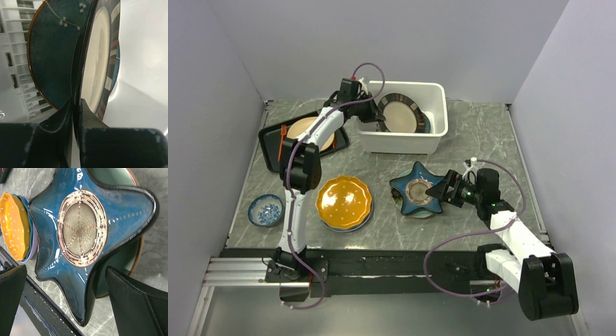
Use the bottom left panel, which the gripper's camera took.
Q: Determine the axial distance between the fingertips and the blue plate located at (x=31, y=231). No need to be exact. Say it as you would aloud.
A: seventeen centimetres
Q: If I wanted my jaws lined up with the blue plate located at (x=31, y=231), how far would I slide sideways? No need to be exact. Say it as you would aloud.
A: nine centimetres to the left
Q: left/right distance from the fingertips to the green plate located at (x=111, y=175)
No need to be exact. Say it as you would aloud.
A: five centimetres to the right
Q: Along the approach direction, how far must the gripper still advance to reach the green plate located at (x=111, y=175)? No need to be exact. Say it as you would aloud.
A: seven centimetres
